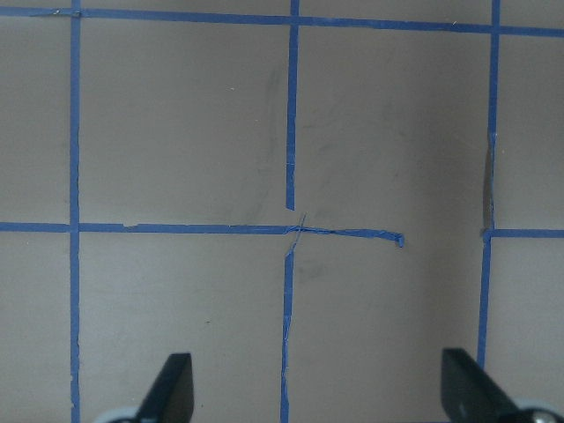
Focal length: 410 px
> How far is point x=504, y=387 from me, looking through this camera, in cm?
51 cm
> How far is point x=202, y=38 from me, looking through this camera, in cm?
46 cm
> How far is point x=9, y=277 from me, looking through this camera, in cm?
47 cm
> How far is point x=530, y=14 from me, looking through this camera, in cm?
47 cm
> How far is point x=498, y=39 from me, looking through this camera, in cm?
47 cm
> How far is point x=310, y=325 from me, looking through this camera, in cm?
49 cm
